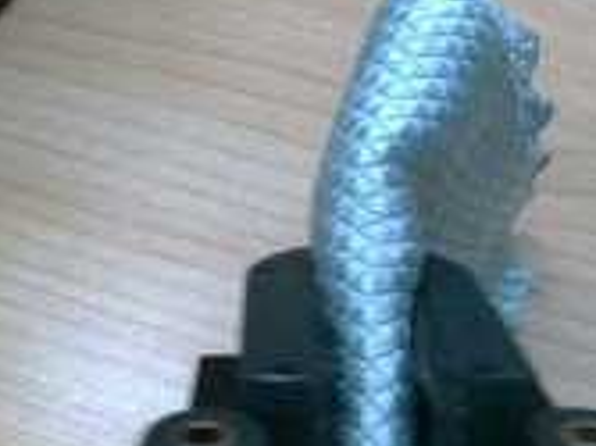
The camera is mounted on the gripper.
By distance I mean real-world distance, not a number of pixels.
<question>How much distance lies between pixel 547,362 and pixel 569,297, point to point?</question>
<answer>15 millimetres</answer>
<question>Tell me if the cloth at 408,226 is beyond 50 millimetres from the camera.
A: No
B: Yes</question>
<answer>B</answer>
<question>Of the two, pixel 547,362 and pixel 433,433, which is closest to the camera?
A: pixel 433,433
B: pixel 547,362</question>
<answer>A</answer>
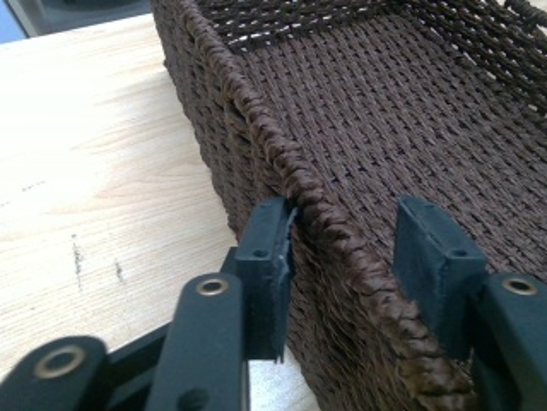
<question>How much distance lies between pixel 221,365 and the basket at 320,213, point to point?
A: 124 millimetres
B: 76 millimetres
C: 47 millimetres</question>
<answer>C</answer>
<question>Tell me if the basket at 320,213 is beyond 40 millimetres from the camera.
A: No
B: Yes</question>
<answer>B</answer>
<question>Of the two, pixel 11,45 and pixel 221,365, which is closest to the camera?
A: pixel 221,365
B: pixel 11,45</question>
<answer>A</answer>
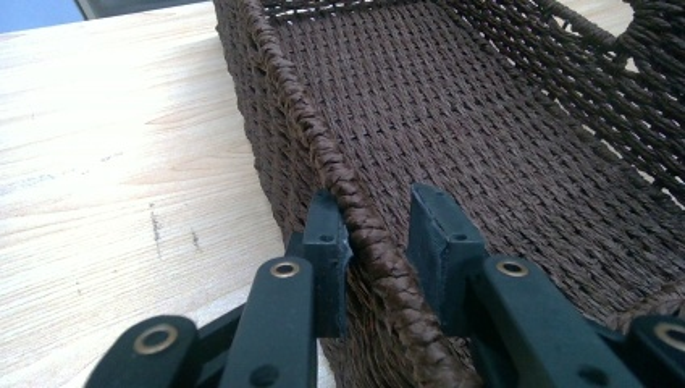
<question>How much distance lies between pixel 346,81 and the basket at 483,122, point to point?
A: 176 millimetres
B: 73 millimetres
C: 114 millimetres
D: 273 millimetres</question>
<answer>C</answer>
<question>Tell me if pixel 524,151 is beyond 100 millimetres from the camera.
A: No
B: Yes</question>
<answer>B</answer>
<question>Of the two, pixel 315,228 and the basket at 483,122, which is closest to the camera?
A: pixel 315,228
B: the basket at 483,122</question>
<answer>A</answer>
